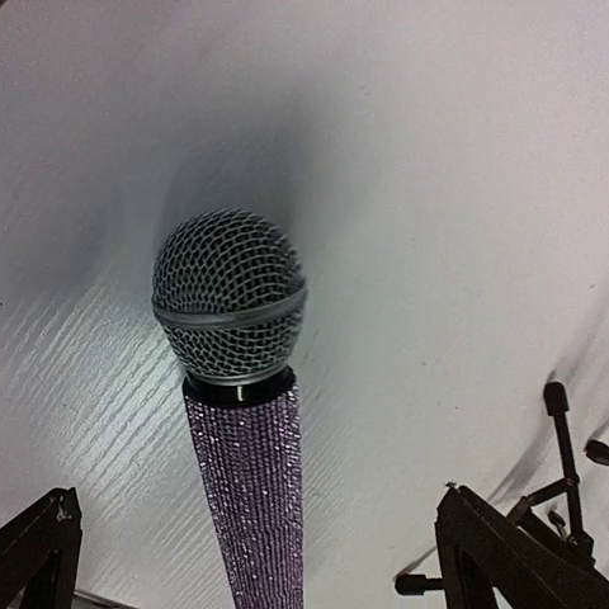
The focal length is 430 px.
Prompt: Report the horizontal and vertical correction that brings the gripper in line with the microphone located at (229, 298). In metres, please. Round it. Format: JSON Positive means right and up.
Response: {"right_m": -0.01, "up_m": 0.03}

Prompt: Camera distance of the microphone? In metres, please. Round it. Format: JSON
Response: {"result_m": 0.12}

